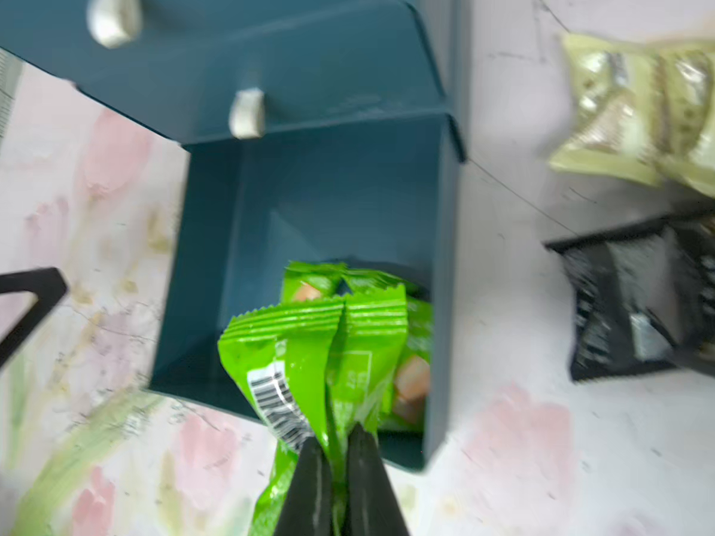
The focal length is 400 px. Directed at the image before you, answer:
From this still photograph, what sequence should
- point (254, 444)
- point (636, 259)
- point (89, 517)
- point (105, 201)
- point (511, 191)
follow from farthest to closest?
point (105, 201) → point (89, 517) → point (254, 444) → point (511, 191) → point (636, 259)

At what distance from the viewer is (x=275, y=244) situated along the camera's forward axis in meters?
0.314

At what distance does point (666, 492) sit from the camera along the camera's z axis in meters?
0.210

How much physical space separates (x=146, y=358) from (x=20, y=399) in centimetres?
18.5

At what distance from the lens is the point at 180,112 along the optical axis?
223 mm

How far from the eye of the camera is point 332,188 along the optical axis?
302 millimetres

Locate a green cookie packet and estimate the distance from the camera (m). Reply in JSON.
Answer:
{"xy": [300, 367], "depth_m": 0.099}

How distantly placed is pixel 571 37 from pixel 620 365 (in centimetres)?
17.0

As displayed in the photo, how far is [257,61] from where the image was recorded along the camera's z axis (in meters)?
0.168

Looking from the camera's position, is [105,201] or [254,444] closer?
[254,444]

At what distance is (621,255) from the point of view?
0.196m

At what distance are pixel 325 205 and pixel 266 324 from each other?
0.196 metres

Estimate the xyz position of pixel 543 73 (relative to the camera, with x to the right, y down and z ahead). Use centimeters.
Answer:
(11.9, -11.7, 25.7)

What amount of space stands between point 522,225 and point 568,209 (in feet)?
0.086

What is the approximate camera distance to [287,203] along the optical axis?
31.6 centimetres

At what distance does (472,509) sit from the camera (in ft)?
0.787

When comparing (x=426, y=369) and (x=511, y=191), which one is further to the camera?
(x=511, y=191)

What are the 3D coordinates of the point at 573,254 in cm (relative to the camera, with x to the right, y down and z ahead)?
(10.7, -0.7, 20.9)
